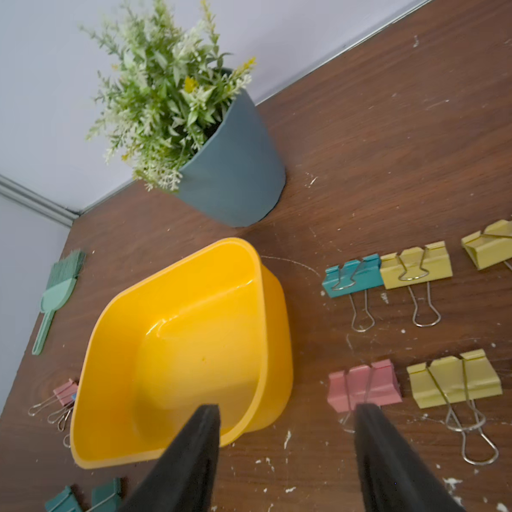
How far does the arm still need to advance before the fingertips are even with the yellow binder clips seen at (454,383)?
about 7.5 centimeters
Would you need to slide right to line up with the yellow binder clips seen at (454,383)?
yep
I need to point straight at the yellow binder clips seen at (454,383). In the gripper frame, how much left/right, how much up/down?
right: 11.8 centimeters, down: 6.7 centimeters
